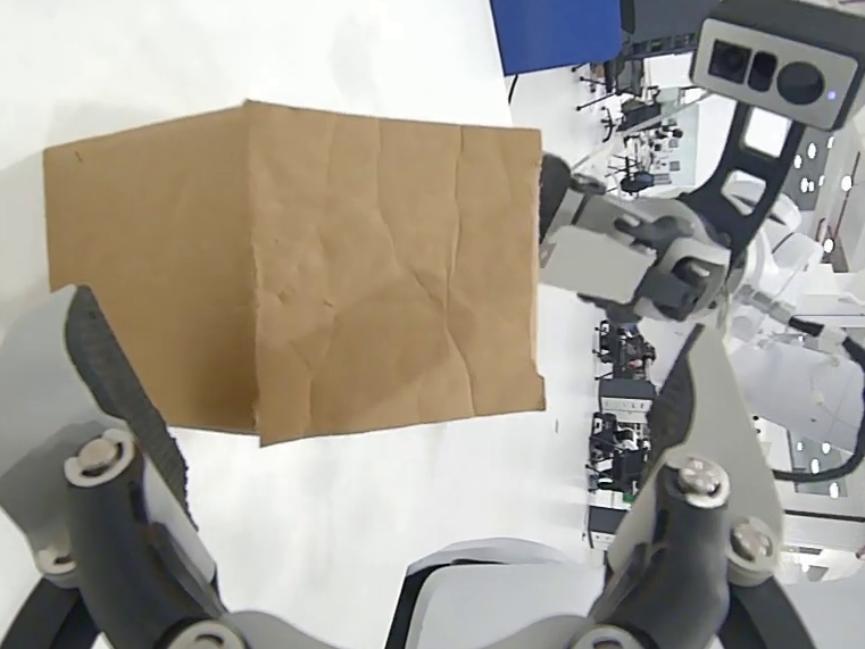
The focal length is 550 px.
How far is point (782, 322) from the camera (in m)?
0.280
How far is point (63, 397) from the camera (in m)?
0.079
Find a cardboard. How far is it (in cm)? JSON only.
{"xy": [290, 272], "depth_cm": 12.9}
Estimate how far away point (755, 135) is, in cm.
26.2
